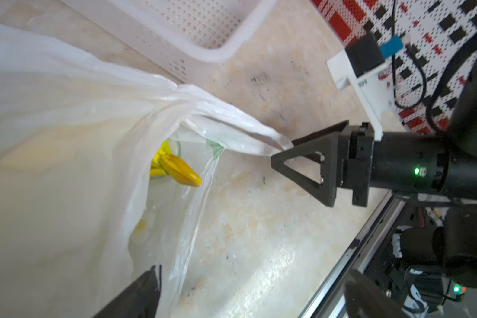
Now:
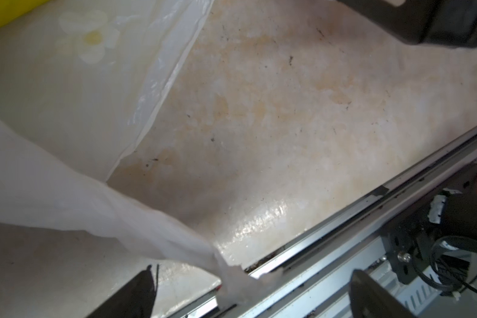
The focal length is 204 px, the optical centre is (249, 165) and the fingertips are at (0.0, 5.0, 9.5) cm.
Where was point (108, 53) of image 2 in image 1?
[151, 232]
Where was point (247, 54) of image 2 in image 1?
[235, 188]
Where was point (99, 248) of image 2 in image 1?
out of view
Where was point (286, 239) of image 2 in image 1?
[298, 312]
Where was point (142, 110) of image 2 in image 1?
[179, 264]
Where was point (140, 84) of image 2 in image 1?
[175, 246]
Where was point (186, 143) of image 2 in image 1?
[210, 267]
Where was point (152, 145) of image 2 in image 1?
[189, 279]
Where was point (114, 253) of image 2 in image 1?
out of view
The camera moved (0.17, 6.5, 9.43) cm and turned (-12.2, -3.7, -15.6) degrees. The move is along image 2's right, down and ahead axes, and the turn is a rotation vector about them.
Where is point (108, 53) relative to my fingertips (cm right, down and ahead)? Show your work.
Match in image 1: (151, 232)
Lens distortion: small, but non-square pixels can throw off triangulation
Depth ~ 15.8 cm
Right of the camera ~ -11.0 cm
Down from the camera ~ -8.2 cm
Offset = (right, down, depth) - fingertips = (-11.0, -8.2, 15.8) - (0.0, 5.0, 9.5) = (-11.0, -13.2, 6.3) cm
Would the fingertips close on that exact spot? no
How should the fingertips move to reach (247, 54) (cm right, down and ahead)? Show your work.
Match in image 1: (235, 188)
Lens distortion: small, but non-square pixels can throw off triangulation
Depth ~ 19.5 cm
Right of the camera ~ -0.2 cm
Down from the camera ~ -10.0 cm
Offset = (right, down, depth) - fingertips = (-0.2, -10.0, 19.5) - (0.0, 5.0, 9.5) = (-0.2, -15.0, 10.0) cm
Would the fingertips close on that exact spot? no
